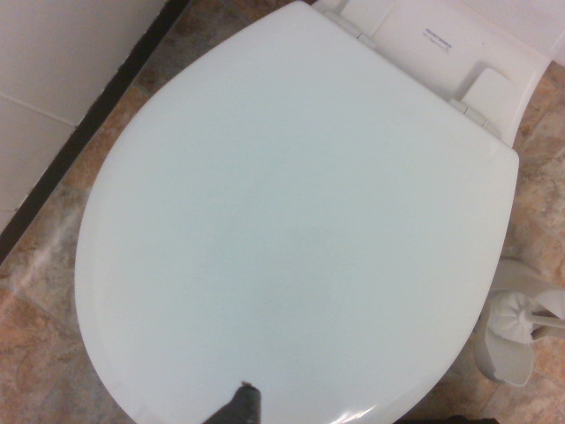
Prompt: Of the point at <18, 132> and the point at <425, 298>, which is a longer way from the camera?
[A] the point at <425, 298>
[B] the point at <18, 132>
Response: B

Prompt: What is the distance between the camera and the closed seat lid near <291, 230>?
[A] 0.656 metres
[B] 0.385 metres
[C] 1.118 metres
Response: B

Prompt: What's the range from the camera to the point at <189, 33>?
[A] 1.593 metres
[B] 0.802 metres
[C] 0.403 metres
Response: B

